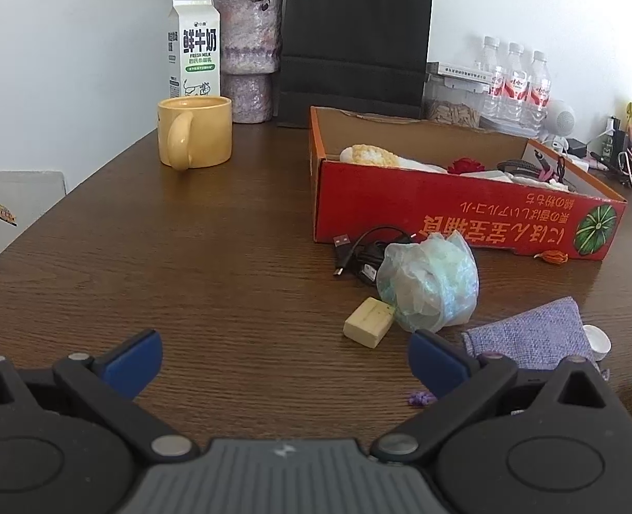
Check if pixel x=287, y=123 is closer to camera than pixel x=450, y=156. (yes/no)
no
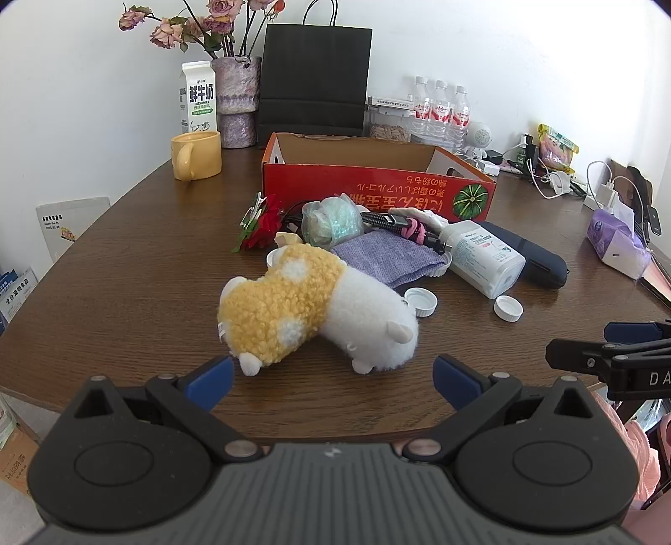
Check if pixel x=140, y=398 is closer to camera than pixel x=102, y=235. (yes/no)
yes
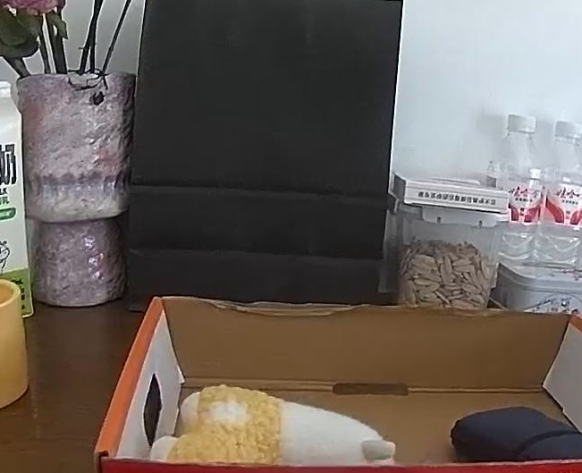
Check if pixel x=233, y=105 is closer to camera than pixel x=443, y=359. (yes/no)
no
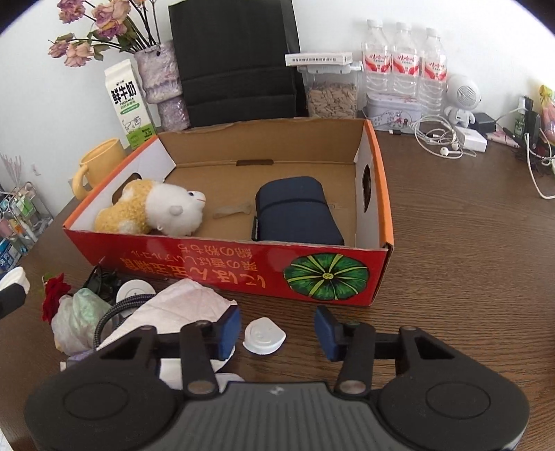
Check if pixel x=60, y=278 is closer to camera than pixel x=153, y=147. (yes/no)
yes
